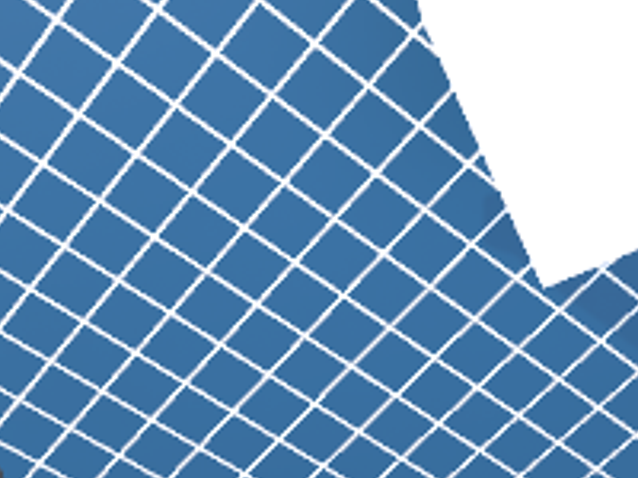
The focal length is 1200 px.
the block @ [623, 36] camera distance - 19.3 cm
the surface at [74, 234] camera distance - 27.1 cm
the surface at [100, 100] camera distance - 25.6 cm
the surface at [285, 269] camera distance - 27.6 cm
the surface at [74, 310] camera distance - 28.0 cm
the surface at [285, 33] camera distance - 25.0 cm
